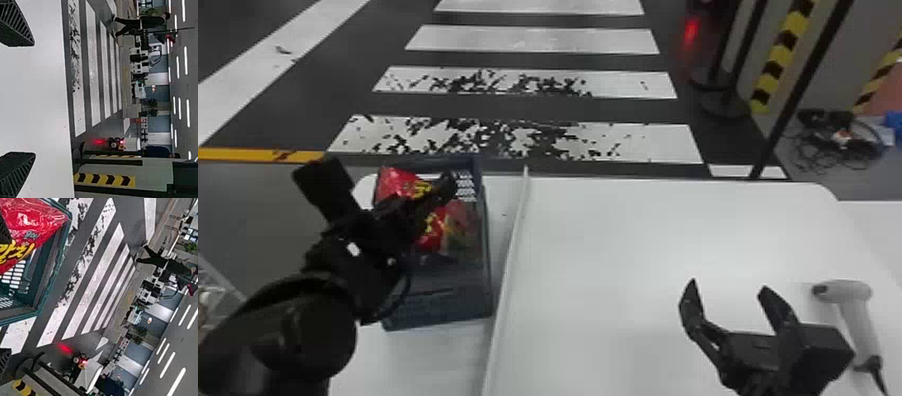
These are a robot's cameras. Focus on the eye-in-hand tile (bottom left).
In this image, the depth of the crate seen at column 53, row 272 is roughly 0.32 m.
Between the crate seen at column 53, row 272 and the spot at column 52, row 309, the distance is 2.07 m.
From the camera's viewpoint, the closer of the spot at column 52, row 309 and the red snack bag seen at column 27, row 220 is the red snack bag seen at column 27, row 220.
